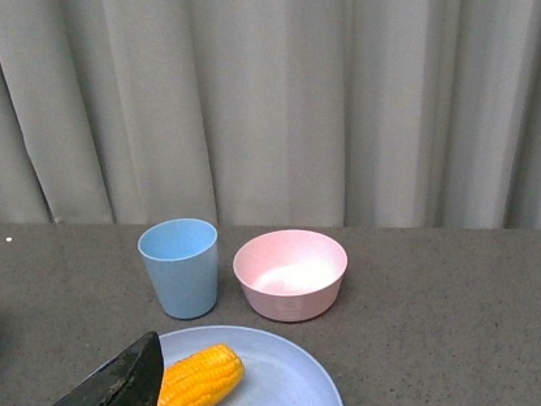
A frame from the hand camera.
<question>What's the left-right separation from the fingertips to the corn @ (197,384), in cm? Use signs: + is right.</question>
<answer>-10.7</answer>
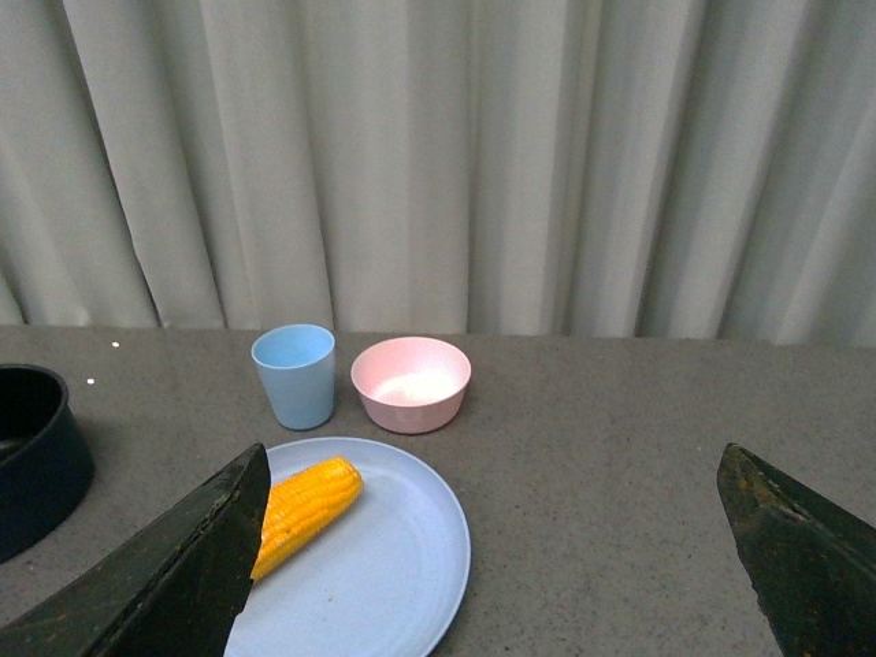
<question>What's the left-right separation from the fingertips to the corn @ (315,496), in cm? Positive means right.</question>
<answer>-10.0</answer>
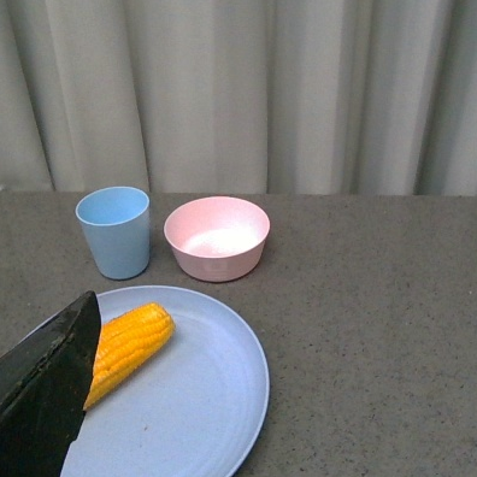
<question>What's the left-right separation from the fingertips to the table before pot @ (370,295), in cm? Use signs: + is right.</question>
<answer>12.0</answer>
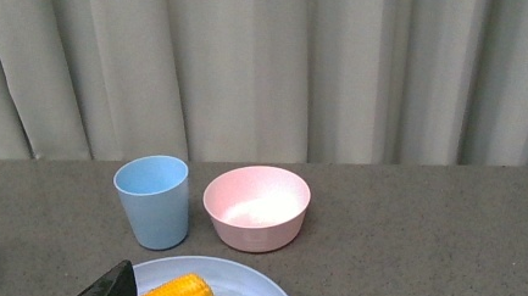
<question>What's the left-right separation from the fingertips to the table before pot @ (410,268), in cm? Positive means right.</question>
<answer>11.9</answer>
